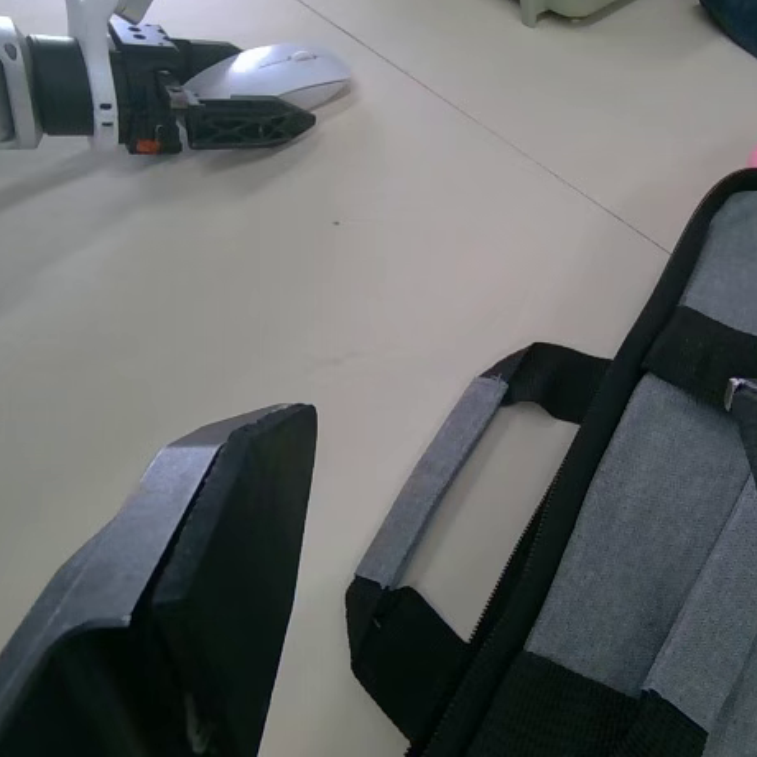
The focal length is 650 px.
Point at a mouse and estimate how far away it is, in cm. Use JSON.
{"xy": [303, 74], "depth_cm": 40.4}
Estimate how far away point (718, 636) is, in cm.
17.7
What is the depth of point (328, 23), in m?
0.478
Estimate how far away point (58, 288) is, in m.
0.322
